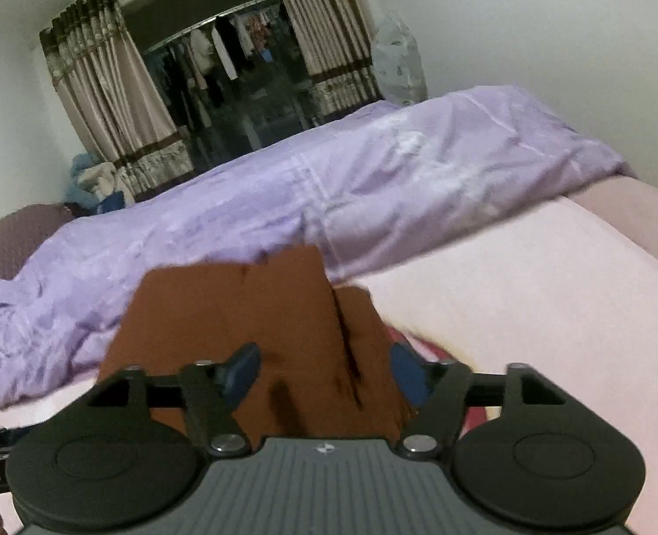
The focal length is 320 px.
the spot at pixel 494,53 z distance from camera: 1166 millimeters
closer: the spot at pixel 544,204 or the spot at pixel 358,42: the spot at pixel 544,204
the spot at pixel 239,251 distance from lens: 444 millimeters
